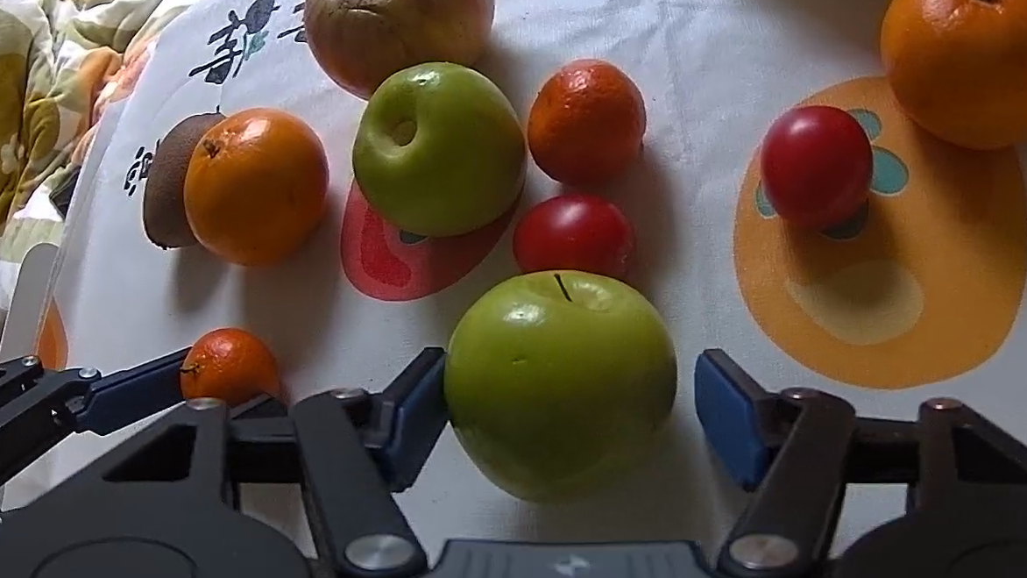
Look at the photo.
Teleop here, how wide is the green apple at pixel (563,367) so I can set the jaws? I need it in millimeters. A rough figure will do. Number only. 46
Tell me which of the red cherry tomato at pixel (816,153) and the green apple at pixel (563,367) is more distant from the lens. red cherry tomato
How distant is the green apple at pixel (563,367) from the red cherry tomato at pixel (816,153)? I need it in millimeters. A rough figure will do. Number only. 88
